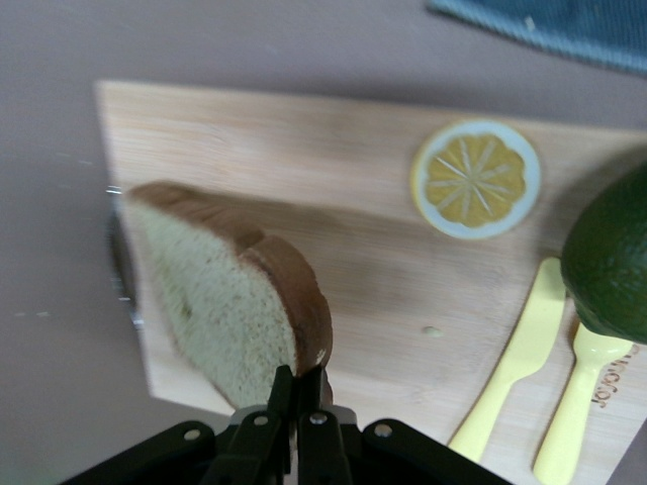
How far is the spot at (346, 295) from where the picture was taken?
about 23.2 cm

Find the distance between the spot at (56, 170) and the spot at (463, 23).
about 25.8 cm

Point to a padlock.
I can't spot any padlock.

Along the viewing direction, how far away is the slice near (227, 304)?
about 17.6 cm

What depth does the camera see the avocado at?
about 14.4 cm

